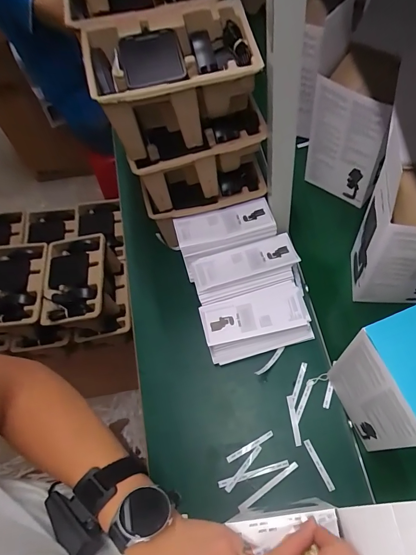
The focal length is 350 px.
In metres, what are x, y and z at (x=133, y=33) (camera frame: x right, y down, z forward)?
(-0.090, -0.320, 0.592)

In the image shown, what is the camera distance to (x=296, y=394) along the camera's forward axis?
575 millimetres

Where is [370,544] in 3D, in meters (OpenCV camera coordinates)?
(0.145, 0.240, 0.254)

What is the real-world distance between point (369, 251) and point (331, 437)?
0.320m

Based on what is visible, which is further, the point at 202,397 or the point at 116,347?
the point at 116,347

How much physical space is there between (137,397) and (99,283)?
657mm

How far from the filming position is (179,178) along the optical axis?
719 millimetres

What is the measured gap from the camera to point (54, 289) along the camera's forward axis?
914 millimetres

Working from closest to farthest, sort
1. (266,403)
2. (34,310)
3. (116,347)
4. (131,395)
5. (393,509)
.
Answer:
(393,509) → (266,403) → (34,310) → (116,347) → (131,395)

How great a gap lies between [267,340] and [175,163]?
0.326 meters

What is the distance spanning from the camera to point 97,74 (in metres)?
0.563

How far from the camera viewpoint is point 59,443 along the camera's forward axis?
0.354 m

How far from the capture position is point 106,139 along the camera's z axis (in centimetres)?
134.9

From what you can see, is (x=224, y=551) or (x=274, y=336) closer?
(x=224, y=551)

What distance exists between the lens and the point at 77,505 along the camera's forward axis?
0.335 metres

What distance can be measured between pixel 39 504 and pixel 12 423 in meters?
0.100

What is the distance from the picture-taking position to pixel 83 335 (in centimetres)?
93.4

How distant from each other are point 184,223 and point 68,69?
0.653 m

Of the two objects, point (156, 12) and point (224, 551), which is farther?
point (156, 12)

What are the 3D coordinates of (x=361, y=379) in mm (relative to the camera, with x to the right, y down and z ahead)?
(211, 142, 433)

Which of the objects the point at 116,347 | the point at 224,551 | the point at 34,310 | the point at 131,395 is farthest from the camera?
the point at 131,395

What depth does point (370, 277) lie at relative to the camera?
58.9 cm

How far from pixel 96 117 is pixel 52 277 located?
0.578 metres
